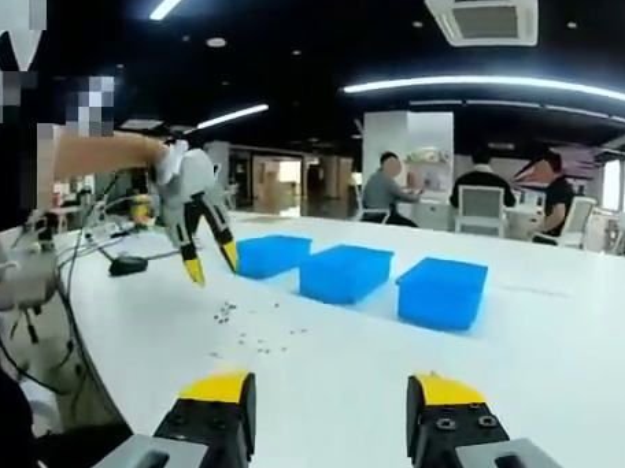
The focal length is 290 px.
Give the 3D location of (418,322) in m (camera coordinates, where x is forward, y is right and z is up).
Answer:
(0.364, 0.144, -0.121)

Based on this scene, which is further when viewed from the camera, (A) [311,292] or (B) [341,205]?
(B) [341,205]

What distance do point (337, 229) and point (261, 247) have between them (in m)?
0.506

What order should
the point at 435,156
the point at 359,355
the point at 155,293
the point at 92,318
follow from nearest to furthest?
the point at 359,355 → the point at 92,318 → the point at 155,293 → the point at 435,156

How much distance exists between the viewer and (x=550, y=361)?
0.739ft

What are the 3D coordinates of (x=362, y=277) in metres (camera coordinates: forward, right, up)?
(0.443, 0.078, -0.067)

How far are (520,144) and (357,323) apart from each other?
5056mm

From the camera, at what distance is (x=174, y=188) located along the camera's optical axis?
1.083 ft

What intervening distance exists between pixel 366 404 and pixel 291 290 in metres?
0.293

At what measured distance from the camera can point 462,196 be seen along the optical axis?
2430 millimetres

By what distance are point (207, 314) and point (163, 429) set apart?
13.90 inches

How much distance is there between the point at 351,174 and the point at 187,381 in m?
4.485

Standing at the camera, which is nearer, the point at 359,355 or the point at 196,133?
the point at 359,355

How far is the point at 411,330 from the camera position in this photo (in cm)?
34.7

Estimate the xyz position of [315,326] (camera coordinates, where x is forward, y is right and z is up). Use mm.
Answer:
(368, 4, -122)

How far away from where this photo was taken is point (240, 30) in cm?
247.3

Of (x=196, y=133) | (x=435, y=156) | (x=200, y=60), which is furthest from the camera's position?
(x=196, y=133)

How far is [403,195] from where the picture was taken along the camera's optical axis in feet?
9.746

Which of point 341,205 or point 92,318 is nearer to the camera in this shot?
point 92,318

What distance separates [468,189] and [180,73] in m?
3.951

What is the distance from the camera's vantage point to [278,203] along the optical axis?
4670 millimetres

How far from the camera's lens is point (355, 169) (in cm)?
448.3

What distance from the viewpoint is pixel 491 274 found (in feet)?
1.823
